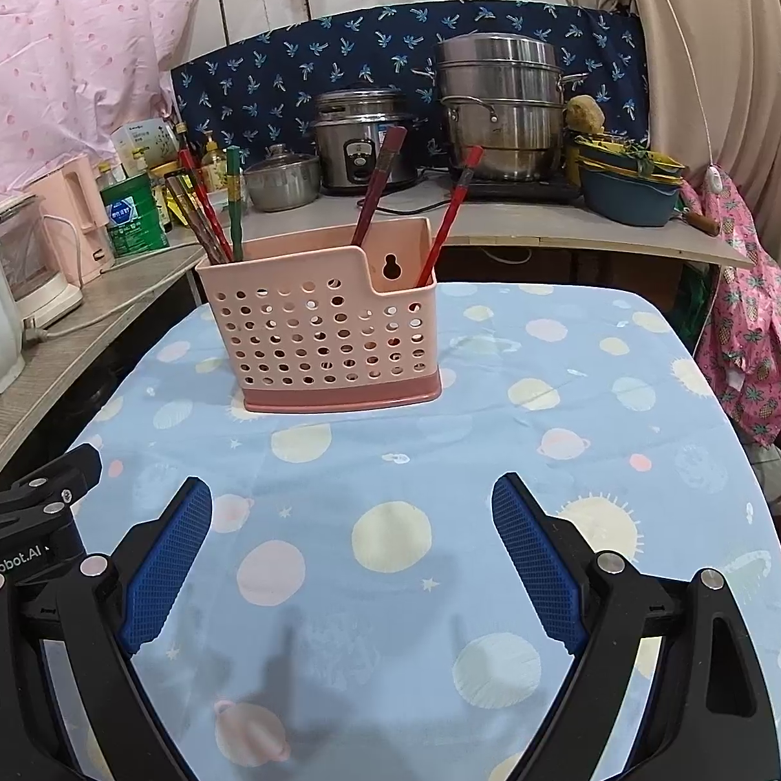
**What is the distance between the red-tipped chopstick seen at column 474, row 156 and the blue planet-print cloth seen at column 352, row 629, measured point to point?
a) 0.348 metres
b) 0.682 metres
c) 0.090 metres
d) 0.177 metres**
a

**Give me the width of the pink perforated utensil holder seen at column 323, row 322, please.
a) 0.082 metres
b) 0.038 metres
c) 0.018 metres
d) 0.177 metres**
d

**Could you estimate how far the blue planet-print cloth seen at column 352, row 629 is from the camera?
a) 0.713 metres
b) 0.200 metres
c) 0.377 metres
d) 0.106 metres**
b

